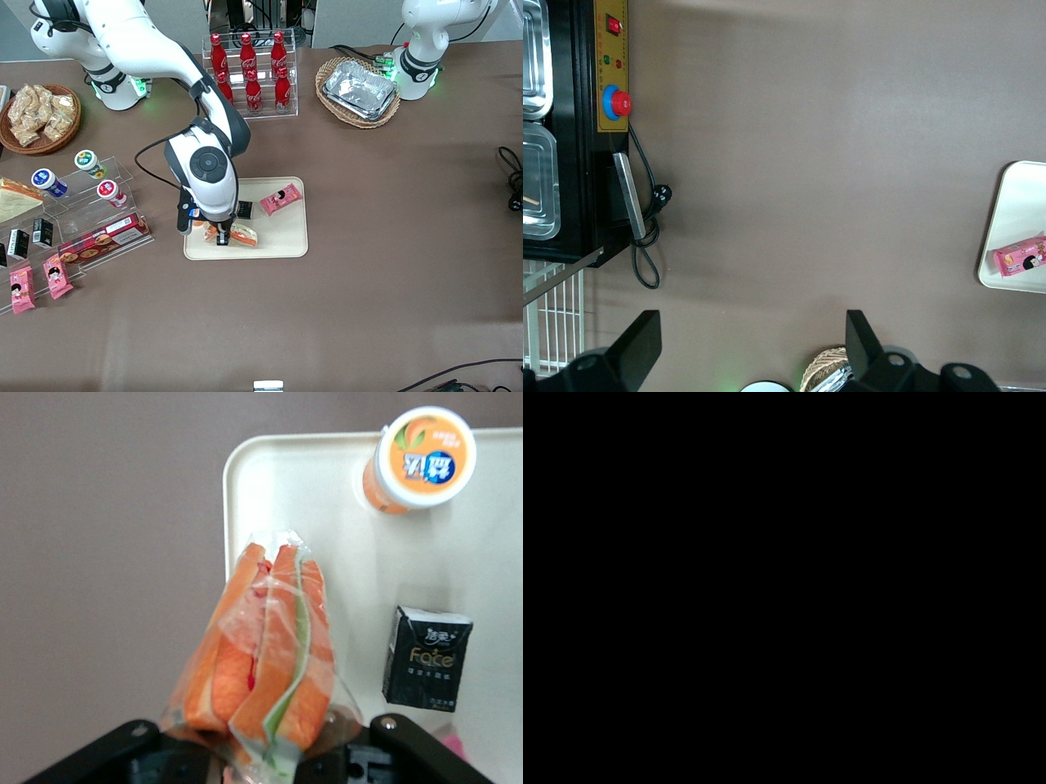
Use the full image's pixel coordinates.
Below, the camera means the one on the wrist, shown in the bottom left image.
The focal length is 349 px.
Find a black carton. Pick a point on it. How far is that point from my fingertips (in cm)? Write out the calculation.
Where the fingertips would meet: at (271, 687), depth ~ 15.5 cm
Black carton: at (428, 659), depth ~ 25.4 cm
Forward = object depth - fingertip depth = 25.4 - 15.5 = 9.9 cm
Right of the fingertips ~ 10.9 cm
Down from the fingertips ~ 1.4 cm
Total distance = sqrt(forward**2 + right**2 + down**2) = sqrt(9.9**2 + 10.9**2 + 1.4**2) = 14.8 cm
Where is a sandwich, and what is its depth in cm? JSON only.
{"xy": [270, 649], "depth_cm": 12.2}
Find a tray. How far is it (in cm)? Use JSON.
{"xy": [507, 576], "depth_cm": 27.5}
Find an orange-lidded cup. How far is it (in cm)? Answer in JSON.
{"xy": [420, 458], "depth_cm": 19.2}
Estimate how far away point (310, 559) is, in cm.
18.2
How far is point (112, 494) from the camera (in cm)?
29.1
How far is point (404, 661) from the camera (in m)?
0.256
